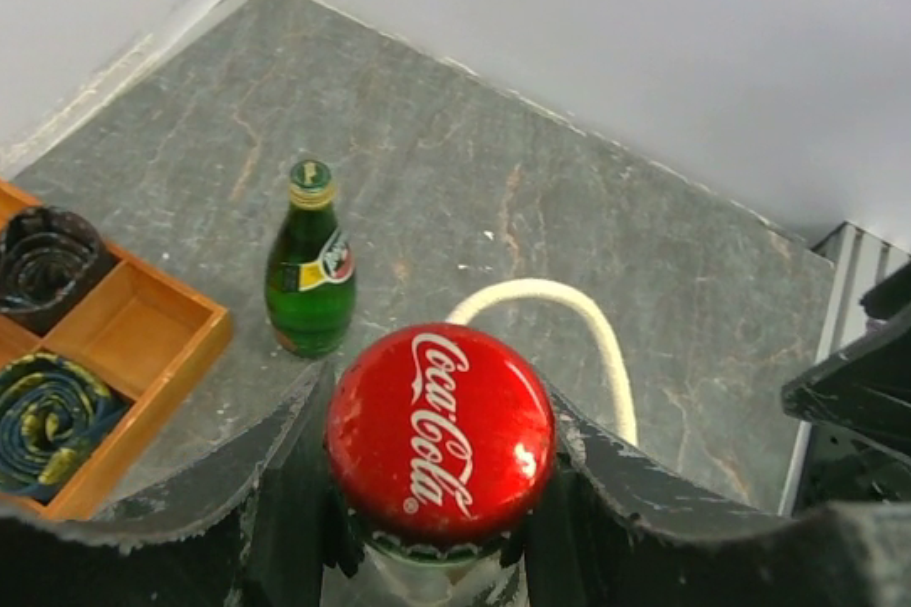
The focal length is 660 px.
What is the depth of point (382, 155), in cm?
65.6
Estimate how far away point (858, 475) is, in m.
0.495
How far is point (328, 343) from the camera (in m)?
0.513
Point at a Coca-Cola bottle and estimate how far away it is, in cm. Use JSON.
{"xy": [442, 429], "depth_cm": 9.3}
